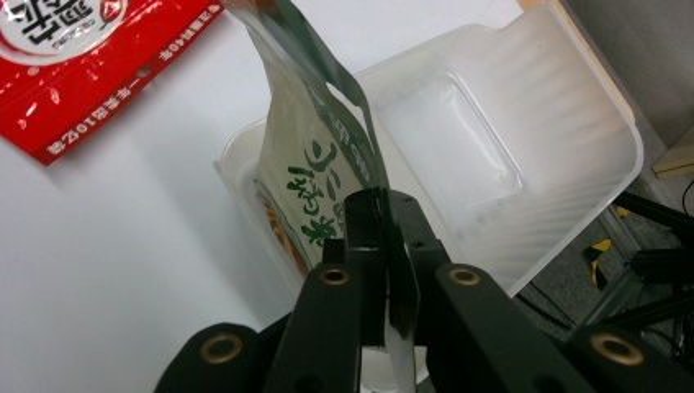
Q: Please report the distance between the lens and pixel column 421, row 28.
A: About 12.2 inches.
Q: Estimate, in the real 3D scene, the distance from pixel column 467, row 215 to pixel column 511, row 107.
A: About 3.7 inches.
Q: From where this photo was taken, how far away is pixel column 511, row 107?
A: About 11.1 inches.
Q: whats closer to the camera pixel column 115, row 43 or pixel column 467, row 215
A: Pixel column 115, row 43.
